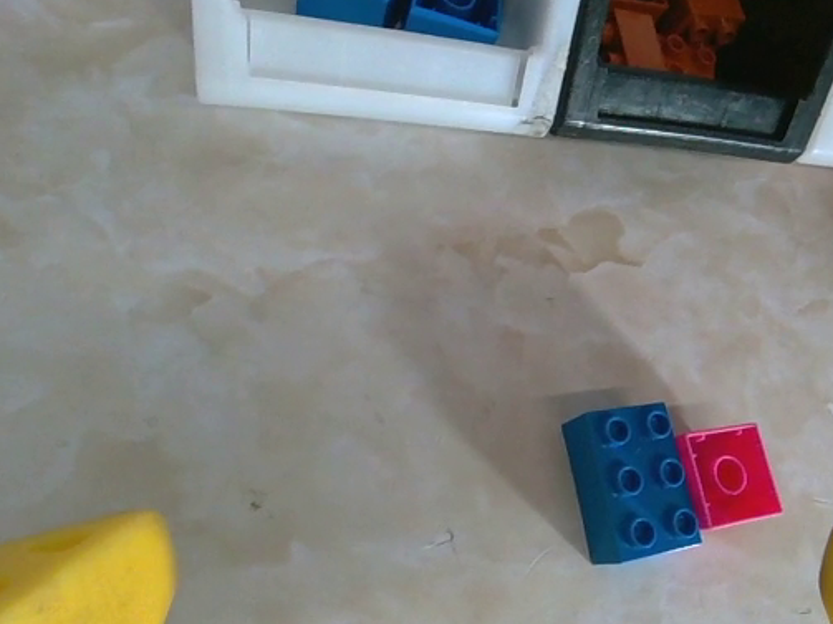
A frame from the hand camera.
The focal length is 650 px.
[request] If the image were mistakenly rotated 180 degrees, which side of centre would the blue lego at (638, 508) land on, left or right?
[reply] left
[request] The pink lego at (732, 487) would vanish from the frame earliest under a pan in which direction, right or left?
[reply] left
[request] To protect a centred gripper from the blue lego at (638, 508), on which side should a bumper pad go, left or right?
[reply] right
